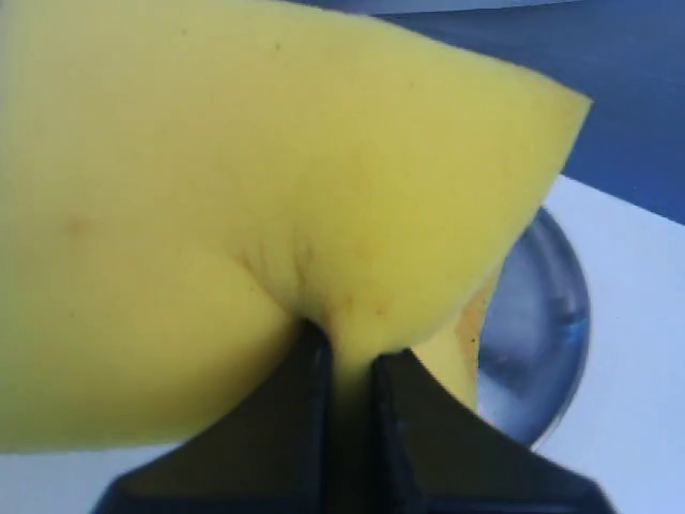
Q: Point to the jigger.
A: I can't tell, because I don't see any jigger.
Q: Give a pixel on a plate, and its distance along the optical axis in cm.
A: (541, 333), 34.3 centimeters
